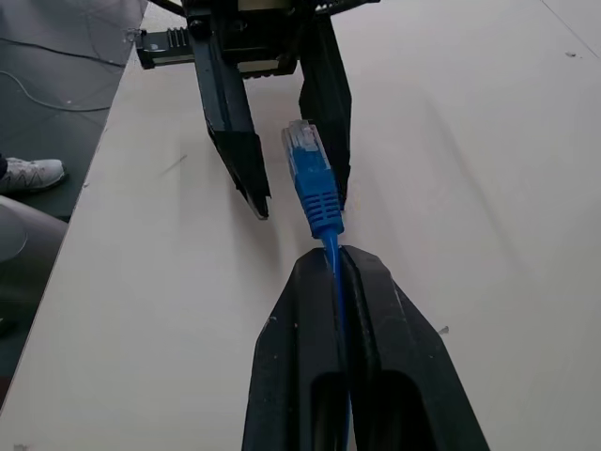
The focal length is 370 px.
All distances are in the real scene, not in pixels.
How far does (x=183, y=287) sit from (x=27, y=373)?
6.4cm

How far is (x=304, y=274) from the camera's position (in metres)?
0.078

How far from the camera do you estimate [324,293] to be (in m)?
0.071

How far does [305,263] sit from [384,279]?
18 mm

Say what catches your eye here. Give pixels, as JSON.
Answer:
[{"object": "cable", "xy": [316, 188]}]

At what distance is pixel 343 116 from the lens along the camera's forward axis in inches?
5.53

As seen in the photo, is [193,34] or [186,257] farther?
[186,257]

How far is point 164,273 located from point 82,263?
0.123ft

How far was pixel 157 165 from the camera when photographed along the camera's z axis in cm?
19.9

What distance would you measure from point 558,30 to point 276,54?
0.308 meters

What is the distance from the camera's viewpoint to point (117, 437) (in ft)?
0.417

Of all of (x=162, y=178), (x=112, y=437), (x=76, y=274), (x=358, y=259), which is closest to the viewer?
(x=358, y=259)

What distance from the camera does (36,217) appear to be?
0.305 metres

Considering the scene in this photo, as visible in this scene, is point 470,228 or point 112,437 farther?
point 470,228

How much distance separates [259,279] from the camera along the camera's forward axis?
0.547 feet

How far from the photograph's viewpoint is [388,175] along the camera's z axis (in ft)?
0.686

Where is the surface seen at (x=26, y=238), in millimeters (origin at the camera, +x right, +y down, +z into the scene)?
(-215, 10, 290)

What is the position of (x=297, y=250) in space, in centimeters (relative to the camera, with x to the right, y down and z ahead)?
(0.0, 1.2, 17.7)
